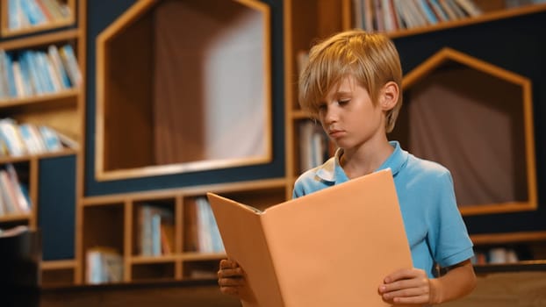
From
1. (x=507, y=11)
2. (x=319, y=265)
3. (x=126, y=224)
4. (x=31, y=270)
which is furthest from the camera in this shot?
(x=126, y=224)

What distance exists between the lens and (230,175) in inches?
145

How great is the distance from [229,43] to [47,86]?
1037 millimetres

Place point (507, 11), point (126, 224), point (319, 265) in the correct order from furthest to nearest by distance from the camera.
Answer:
point (126, 224) → point (507, 11) → point (319, 265)

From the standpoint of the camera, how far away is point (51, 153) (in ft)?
13.3

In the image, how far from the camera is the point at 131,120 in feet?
13.5

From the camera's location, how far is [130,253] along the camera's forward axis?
380cm

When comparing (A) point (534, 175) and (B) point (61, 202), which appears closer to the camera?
(A) point (534, 175)

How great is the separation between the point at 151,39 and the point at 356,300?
3307mm

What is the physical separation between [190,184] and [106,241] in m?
0.67

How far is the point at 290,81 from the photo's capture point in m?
3.56

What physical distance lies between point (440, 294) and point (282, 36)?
2.61 m

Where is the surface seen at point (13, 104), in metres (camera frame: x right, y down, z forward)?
(-1.44, -0.27, 4.24)

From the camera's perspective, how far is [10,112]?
4.46 m

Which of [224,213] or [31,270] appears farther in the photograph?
[31,270]

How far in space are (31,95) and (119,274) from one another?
1111mm

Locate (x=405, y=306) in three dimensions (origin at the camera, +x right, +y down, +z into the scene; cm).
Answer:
(20, 23, 114)

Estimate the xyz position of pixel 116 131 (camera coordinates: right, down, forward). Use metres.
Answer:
(-0.83, -0.12, 4.05)

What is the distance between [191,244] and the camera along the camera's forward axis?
12.4ft

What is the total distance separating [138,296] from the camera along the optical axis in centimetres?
283

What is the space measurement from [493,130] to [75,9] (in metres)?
2.30

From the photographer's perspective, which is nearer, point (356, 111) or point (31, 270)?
point (356, 111)

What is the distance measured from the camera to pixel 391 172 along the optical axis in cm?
120
